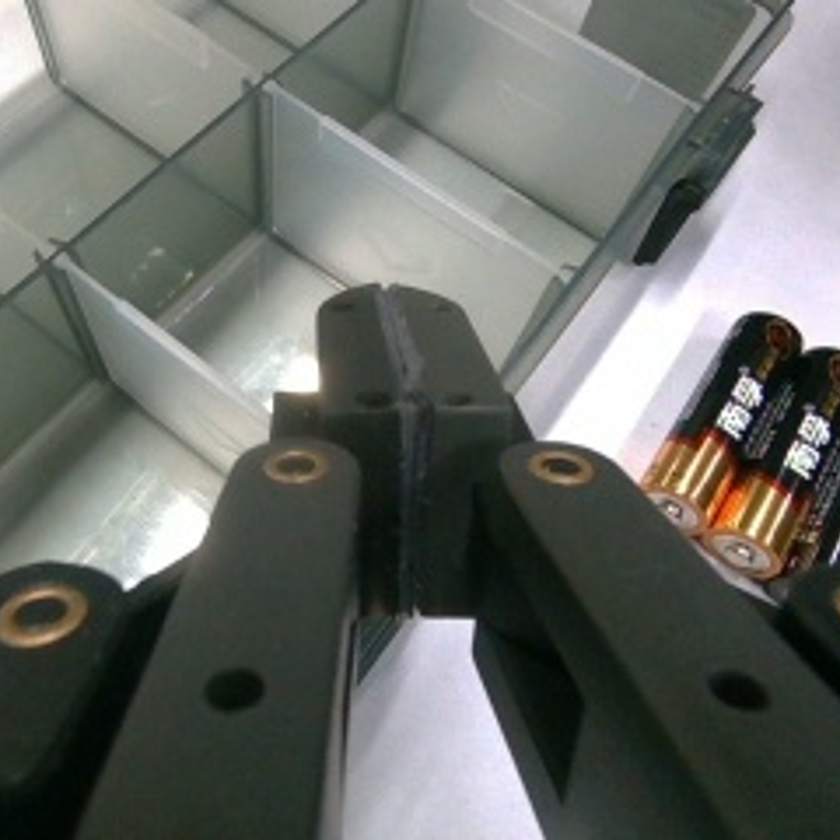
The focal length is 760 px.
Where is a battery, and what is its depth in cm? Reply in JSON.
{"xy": [701, 449], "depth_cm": 14.1}
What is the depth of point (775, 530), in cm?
13.6
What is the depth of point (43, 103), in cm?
17.8
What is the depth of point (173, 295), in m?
0.155
